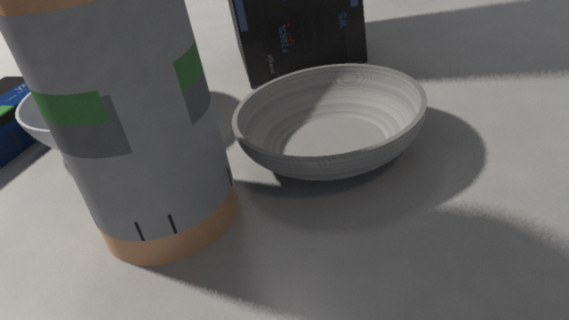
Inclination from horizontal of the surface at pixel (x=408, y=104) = 58 deg
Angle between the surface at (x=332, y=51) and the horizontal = 90 deg
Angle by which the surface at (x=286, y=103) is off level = 50 deg
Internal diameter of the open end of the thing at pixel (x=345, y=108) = 95 millimeters
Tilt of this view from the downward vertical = 57 deg
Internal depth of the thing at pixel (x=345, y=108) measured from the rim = 24 millimeters
